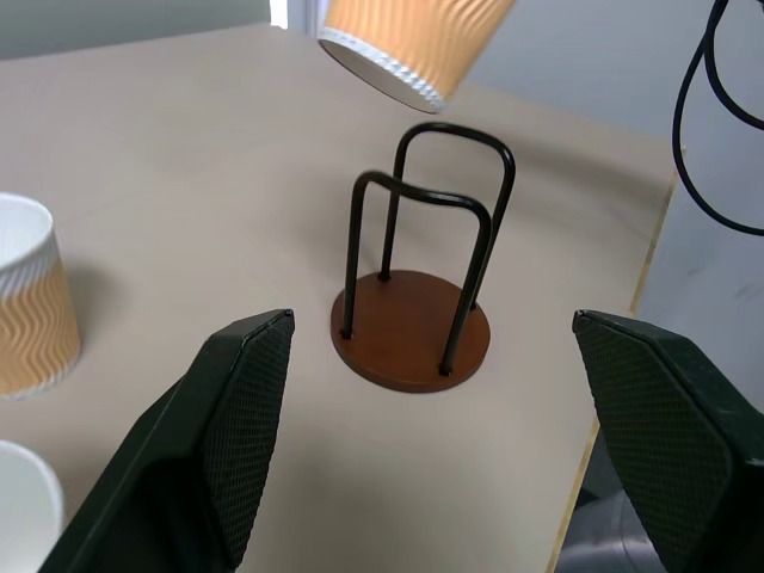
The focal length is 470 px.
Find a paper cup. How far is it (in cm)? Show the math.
Pixel: (38, 322)
Edge pixels: (39, 204), (39, 388)
Apparent size = 388 - 204 = 184 px
Actual size ~ 8.6 cm
Distance from the camera = focal length * actual size / apparent size = 470 * 8.6 / 184 = 22.0 cm
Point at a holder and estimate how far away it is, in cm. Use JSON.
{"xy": [390, 316], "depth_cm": 27.4}
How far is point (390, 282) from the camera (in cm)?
29.8
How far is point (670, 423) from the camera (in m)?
0.07
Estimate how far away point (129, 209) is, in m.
0.35
